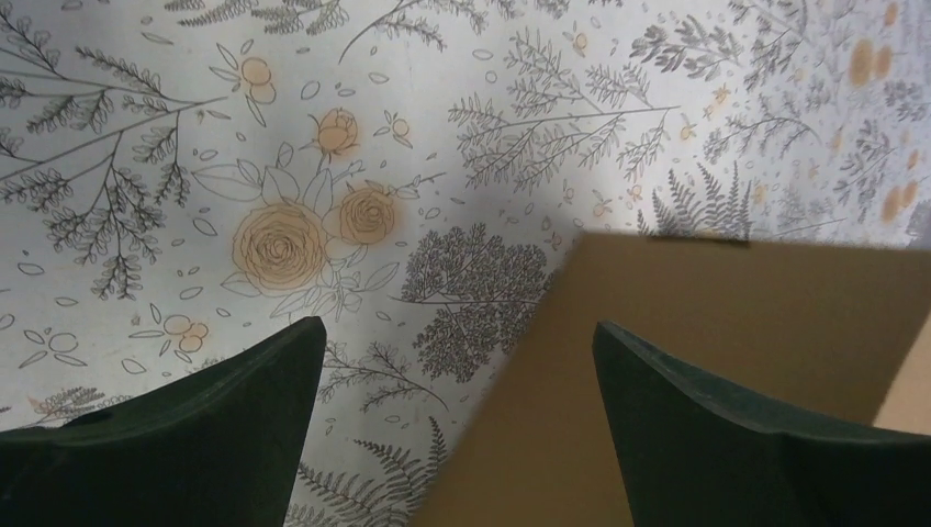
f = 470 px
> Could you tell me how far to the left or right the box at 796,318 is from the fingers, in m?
The left/right gap between the gripper fingers and the box at 796,318 measures 0.127 meters to the right.
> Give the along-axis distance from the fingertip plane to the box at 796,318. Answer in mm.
The approach-axis offset between the TCP and the box at 796,318 is 18 millimeters.
